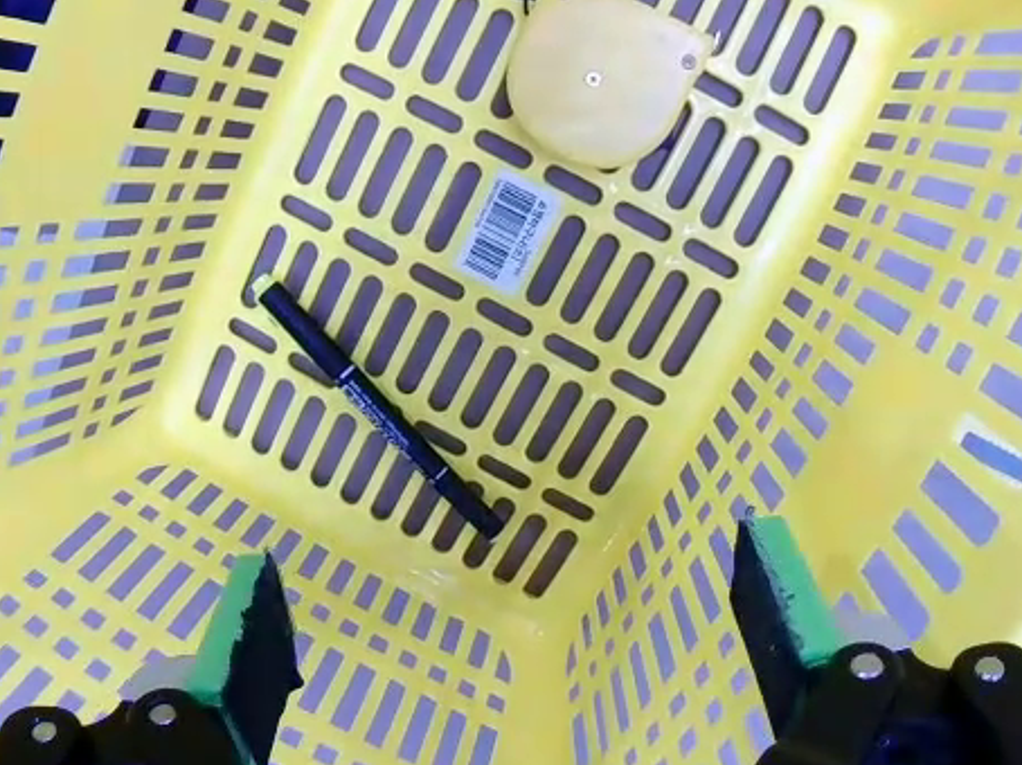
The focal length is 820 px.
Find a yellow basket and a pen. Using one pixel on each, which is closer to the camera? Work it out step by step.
Yellow basket: pixel (183, 16), depth ≈ 21.0 cm
Pen: pixel (269, 293), depth ≈ 30.1 cm
Comparison: 21.0 < 30.1
Closer: yellow basket
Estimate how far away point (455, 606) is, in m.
0.310
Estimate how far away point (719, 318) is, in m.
0.281
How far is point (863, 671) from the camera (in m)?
0.090
